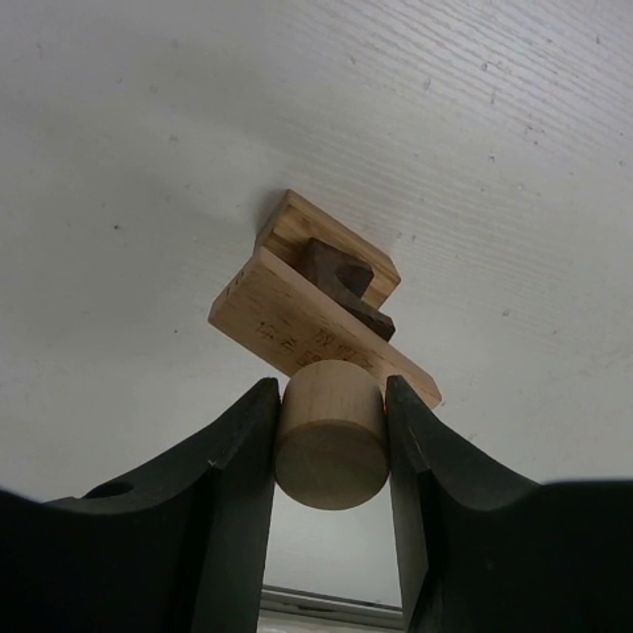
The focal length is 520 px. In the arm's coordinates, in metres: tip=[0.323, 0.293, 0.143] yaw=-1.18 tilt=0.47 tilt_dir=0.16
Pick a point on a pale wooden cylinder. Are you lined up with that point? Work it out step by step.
Pale wooden cylinder: pixel (330, 464)
Going straight down, the gripper lands at: (333, 387)
Gap right in the picture ≈ -0.003 m
Gap up in the picture ≈ -0.006 m
Picture right, in the arm's axes = (cos(yaw), sin(yaw)) = (cos(-1.18), sin(-1.18)) = (0.381, -0.925)
Picture up, in the arm's axes = (-sin(yaw), cos(yaw)) = (0.925, 0.381)
Move = gap right × picture right + gap up × picture up = -0.003 × (0.381, -0.925) + (-0.006) × (0.925, 0.381) = (-0.007, 0.000) m
Goal = tip + move = (0.323, 0.293) + (-0.007, 0.000) = (0.316, 0.293) m
Distance to move = √((-0.007)² + 0.000²) = 0.007 m
Lined up (within 0.02 m)? 0.007 < 0.02, so yes
